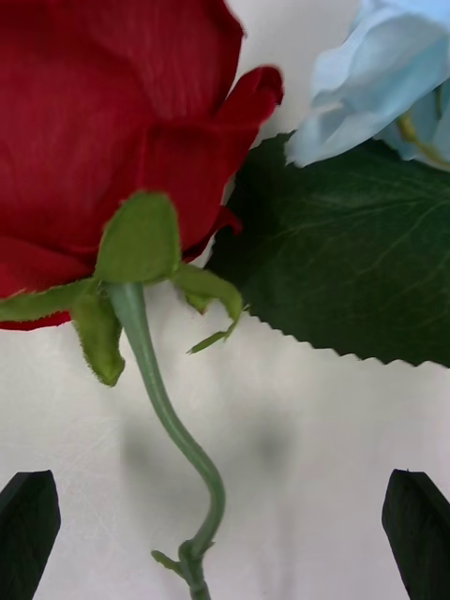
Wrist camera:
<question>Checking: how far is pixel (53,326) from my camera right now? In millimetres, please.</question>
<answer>133</answer>
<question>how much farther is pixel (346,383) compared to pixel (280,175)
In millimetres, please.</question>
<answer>30</answer>
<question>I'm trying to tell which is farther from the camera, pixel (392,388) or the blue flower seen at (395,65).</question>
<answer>pixel (392,388)</answer>
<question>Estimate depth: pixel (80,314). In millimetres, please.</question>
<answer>93</answer>
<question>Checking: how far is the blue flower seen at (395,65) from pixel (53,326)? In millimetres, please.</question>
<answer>127</answer>
